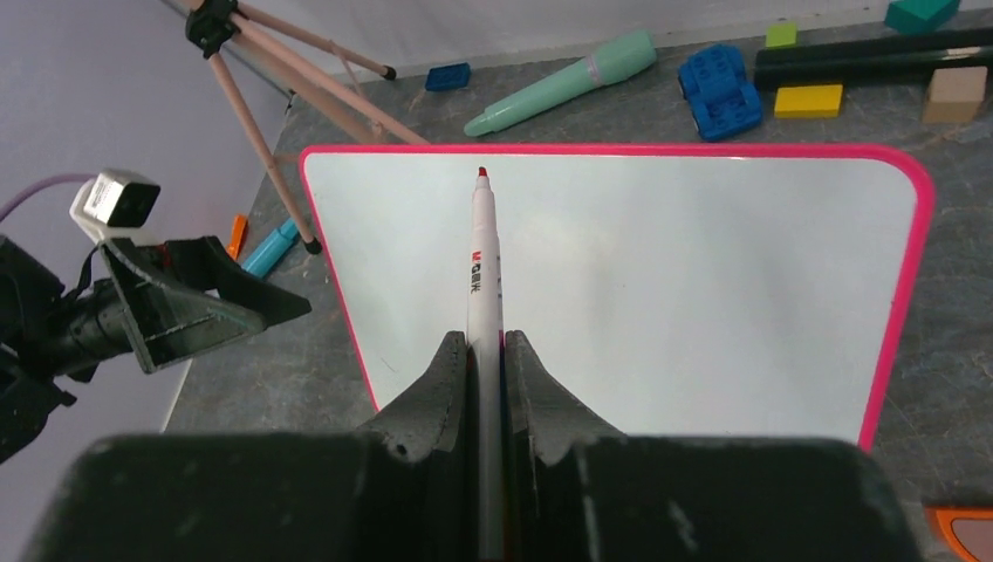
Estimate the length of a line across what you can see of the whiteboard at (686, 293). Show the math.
Actual size ≈ 40.7 cm
Endpoints: (338, 287), (908, 297)
Size in pixels = √((908 - 338)² + (297 - 287)²) = 570 px
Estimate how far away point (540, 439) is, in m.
0.071
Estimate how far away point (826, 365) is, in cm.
26.0
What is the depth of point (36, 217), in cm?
65.3
